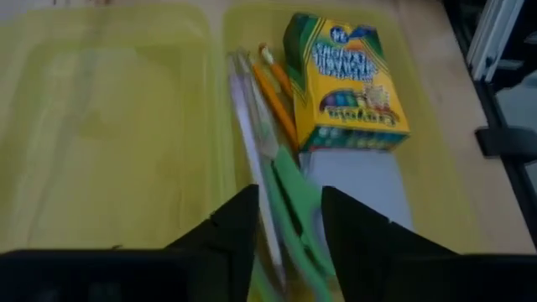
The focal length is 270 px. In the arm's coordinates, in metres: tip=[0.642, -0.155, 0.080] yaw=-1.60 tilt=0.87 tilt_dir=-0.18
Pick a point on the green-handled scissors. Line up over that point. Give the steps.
Green-handled scissors: at (294, 201)
Going straight down, the gripper lands at: (274, 229)
Error right in the image ≈ 0.012 m
Error up in the image ≈ 0.016 m
Image right, in the arm's axes = (cos(yaw), sin(yaw)) = (cos(-1.60), sin(-1.60)) = (-0.029, -1.000)
Image up, in the arm's axes = (-sin(yaw), cos(yaw)) = (1.000, -0.029)
Move = error right × image right + error up × image up = 0.012 × (-0.029, -1.000) + 0.016 × (1.000, -0.029) = (0.016, -0.012) m
Target = tip + move = (0.642, -0.155) + (0.016, -0.012) = (0.658, -0.167) m
Distance to move = √(0.016² + (-0.012)²) = 0.02000 m
Lined up to begin with (within 0.02 m)? 0.02000 ≥ 0.02, so no
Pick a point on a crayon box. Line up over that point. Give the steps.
Crayon box: at (348, 80)
Going straight down, the gripper lands at: (274, 229)
Error right in the image ≈ 0.050 m
Error up in the image ≈ 0.100 m
Image right, in the arm's axes = (cos(yaw), sin(yaw)) = (cos(-1.60), sin(-1.60)) = (-0.029, -1.000)
Image up, in the arm's axes = (-sin(yaw), cos(yaw)) = (1.000, -0.029)
Move = error right × image right + error up × image up = 0.050 × (-0.029, -1.000) + 0.100 × (1.000, -0.029) = (0.099, -0.053) m
Target = tip + move = (0.642, -0.155) + (0.099, -0.053) = (0.741, -0.208) m
Distance to move = √(0.099² + (-0.053)²) = 0.112 m
Lined up to begin with (within 0.02 m)? 0.112 ≥ 0.02, so no
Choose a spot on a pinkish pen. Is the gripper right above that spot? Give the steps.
Pinkish pen: at (245, 118)
Going straight down, the gripper lands at: (274, 229)
Error right in the image ≈ -0.019 m
Error up in the image ≈ 0.069 m
Image right, in the arm's axes = (cos(yaw), sin(yaw)) = (cos(-1.60), sin(-1.60)) = (-0.029, -1.000)
Image up, in the arm's axes = (-sin(yaw), cos(yaw)) = (1.000, -0.029)
Move = error right × image right + error up × image up = -0.019 × (-0.029, -1.000) + 0.069 × (1.000, -0.029) = (0.070, 0.017) m
Target = tip + move = (0.642, -0.155) + (0.070, 0.017) = (0.712, -0.138) m
Distance to move = √(0.070² + 0.017²) = 0.072 m
Lined up (within 0.02 m)? 0.072 ≥ 0.02, so no
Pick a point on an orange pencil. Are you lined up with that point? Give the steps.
Orange pencil: at (273, 98)
Going straight down, the gripper lands at: (274, 229)
Error right in the image ≈ 0.000 m
Error up in the image ≈ 0.090 m
Image right, in the arm's axes = (cos(yaw), sin(yaw)) = (cos(-1.60), sin(-1.60)) = (-0.029, -1.000)
Image up, in the arm's axes = (-sin(yaw), cos(yaw)) = (1.000, -0.029)
Move = error right × image right + error up × image up = 0.000 × (-0.029, -1.000) + 0.090 × (1.000, -0.029) = (0.090, -0.003) m
Target = tip + move = (0.642, -0.155) + (0.090, -0.003) = (0.732, -0.158) m
Distance to move = √(0.090² + (-0.003)²) = 0.090 m
Lined up (within 0.02 m)? 0.090 ≥ 0.02, so no
